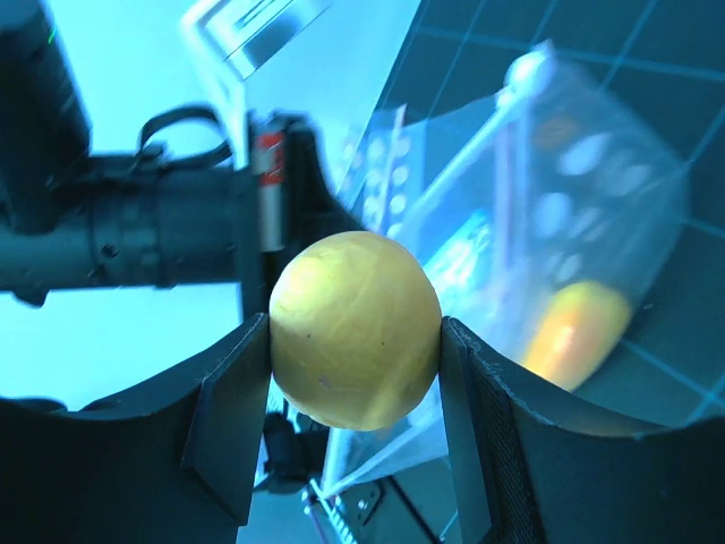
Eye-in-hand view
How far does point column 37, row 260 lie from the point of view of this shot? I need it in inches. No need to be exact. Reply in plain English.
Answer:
Somewhere near 7 in.
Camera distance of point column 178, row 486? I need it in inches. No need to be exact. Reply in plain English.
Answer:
3 in, roughly.
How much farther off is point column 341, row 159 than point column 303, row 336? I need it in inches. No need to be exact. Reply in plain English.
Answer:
That's about 23 in.
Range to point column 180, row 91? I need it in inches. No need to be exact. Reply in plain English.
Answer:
23 in or so.
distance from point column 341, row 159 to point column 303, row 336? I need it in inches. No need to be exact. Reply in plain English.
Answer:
Approximately 25 in.
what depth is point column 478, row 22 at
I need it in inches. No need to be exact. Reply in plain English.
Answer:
That's 21 in.
